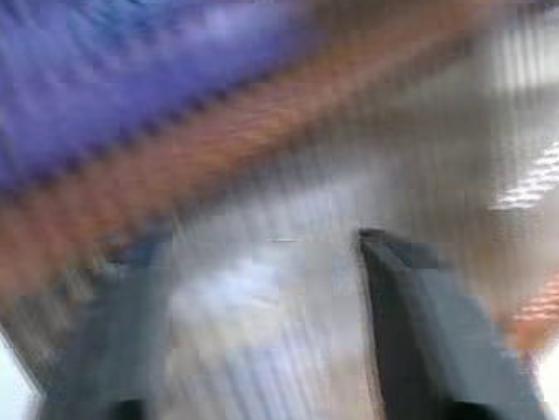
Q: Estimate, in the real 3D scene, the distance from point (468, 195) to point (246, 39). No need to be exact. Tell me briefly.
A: The Euclidean distance from point (468, 195) to point (246, 39) measures 0.12 metres.
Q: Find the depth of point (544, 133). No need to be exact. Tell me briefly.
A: Point (544, 133) appears at a camera distance of 0.28 metres.
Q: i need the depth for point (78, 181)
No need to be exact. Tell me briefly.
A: The camera depth at point (78, 181) is 0.16 metres.
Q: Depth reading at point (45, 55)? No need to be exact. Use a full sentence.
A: Relative to the camera, point (45, 55) sits at a depth of 0.15 metres.
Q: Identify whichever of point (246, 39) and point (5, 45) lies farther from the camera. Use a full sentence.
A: From the camera's viewpoint, the farther of point (246, 39) and point (5, 45) is point (246, 39).
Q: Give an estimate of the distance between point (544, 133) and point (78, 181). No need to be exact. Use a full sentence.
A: A string stretched from point (544, 133) to point (78, 181) would measure 0.20 metres.
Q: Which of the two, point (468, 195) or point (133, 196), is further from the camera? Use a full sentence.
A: Of point (468, 195) and point (133, 196), the more distant from the viewpoint is point (468, 195).
